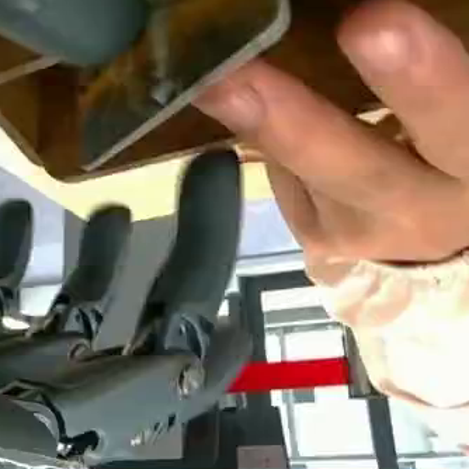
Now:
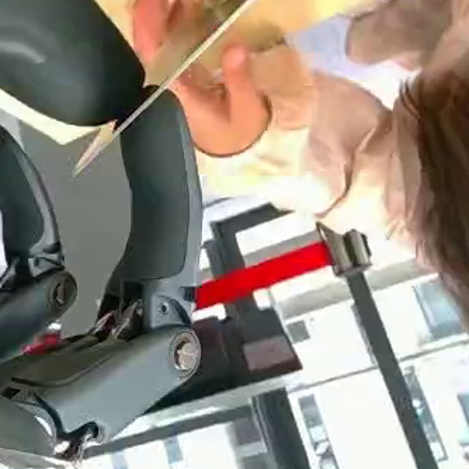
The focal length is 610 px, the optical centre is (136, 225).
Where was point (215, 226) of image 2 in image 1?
[245, 281]
